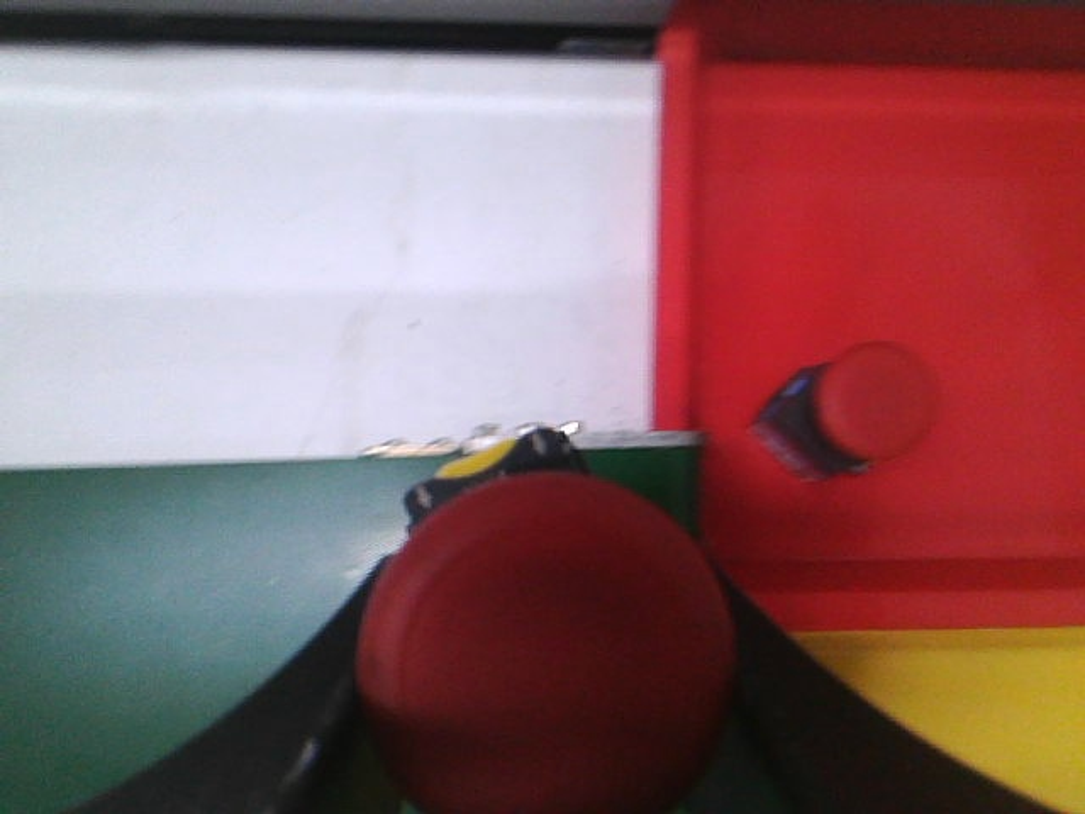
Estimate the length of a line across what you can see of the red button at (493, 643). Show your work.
Real size ≈ 3.7 cm
Endpoints: (360, 643), (733, 643)
Apparent size = 733 − 360 = 373 px
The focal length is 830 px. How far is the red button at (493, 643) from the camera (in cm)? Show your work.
Depth = focal length × real size ÷ apparent size = 830 × 3.7 ÷ 373 = 8.2 cm
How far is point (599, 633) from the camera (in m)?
0.077
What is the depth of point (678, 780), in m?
0.076
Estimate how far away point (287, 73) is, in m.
0.361
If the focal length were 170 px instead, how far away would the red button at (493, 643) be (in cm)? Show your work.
Depth = focal length × real size ÷ apparent size = 170 × 3.7 ÷ 373 = 1.7 cm
